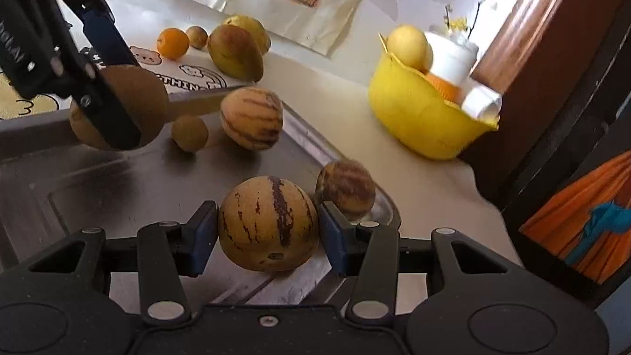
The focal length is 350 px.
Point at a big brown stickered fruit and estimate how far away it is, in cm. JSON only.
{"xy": [268, 226], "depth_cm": 12.9}
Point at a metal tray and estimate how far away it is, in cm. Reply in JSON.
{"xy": [30, 186], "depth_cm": 16.6}
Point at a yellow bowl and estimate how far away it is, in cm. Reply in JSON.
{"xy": [406, 104], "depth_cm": 41.3}
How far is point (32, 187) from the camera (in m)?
0.167
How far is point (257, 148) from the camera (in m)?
0.280
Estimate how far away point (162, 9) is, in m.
0.439
